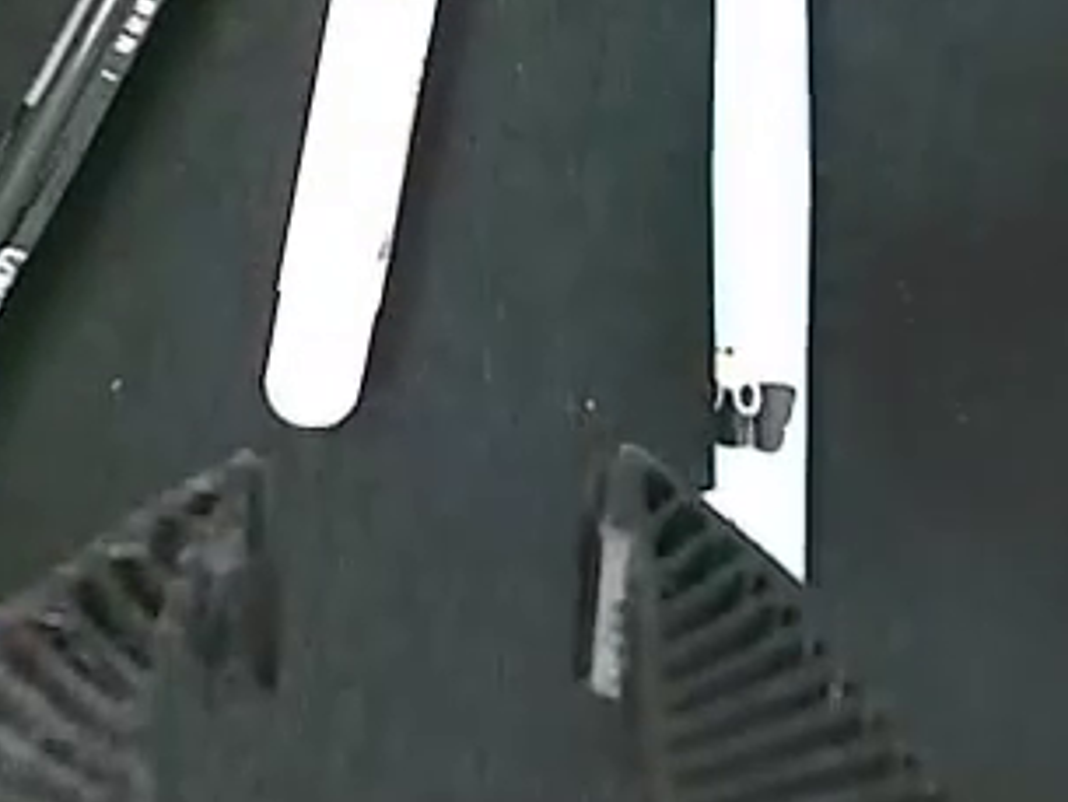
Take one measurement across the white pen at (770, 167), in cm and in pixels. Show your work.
True span ~ 1.2 cm
Endpoints: (712, 167), (810, 168)
Span in the image = sqrt((810 - 712)**2 + (168 - 167)**2) = 98 px
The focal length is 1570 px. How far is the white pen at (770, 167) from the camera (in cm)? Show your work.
Depth = focal length * true span / span in the image = 1570 * 1.2 / 98 = 19.2 cm
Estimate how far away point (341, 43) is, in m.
0.196
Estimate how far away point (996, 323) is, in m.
0.203
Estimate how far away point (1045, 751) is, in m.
0.206
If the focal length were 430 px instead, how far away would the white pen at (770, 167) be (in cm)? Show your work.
Depth = focal length * true span / span in the image = 430 * 1.2 / 98 = 5.3 cm
